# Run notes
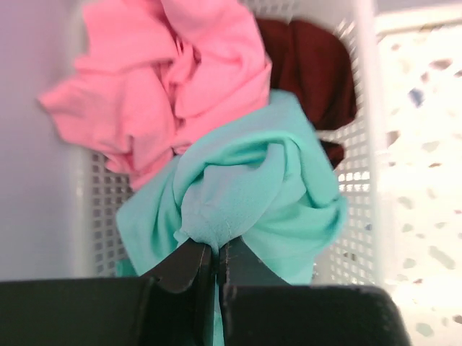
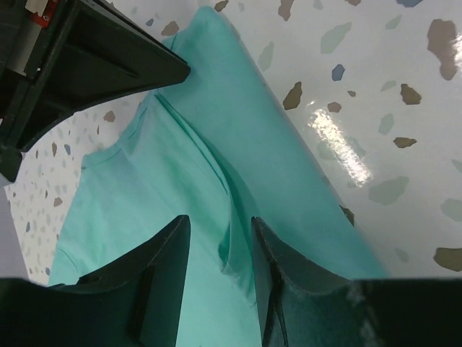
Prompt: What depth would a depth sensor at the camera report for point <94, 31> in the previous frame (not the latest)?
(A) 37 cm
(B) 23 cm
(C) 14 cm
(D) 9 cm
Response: (B)

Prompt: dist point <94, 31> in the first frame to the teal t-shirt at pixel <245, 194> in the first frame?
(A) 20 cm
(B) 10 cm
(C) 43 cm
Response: (A)

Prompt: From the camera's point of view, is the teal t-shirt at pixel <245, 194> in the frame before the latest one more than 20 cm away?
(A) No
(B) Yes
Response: (A)

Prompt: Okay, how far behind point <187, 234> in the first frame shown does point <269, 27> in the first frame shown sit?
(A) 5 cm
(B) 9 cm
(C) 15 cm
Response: (C)

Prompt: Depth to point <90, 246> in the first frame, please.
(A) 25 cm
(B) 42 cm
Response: (A)

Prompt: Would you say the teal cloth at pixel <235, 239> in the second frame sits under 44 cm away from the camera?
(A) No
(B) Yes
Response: (B)

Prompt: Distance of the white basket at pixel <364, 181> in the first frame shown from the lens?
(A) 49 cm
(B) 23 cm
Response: (B)

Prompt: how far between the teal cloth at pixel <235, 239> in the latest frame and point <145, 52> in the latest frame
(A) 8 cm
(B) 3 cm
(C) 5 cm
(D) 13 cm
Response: (D)

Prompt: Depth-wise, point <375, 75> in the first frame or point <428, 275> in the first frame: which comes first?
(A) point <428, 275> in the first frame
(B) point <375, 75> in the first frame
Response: (B)

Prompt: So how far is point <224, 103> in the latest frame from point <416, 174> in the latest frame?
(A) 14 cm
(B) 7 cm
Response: (A)

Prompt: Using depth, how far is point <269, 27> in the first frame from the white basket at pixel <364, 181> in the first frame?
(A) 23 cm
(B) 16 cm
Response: (B)

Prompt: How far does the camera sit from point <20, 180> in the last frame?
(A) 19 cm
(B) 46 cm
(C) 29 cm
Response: (B)

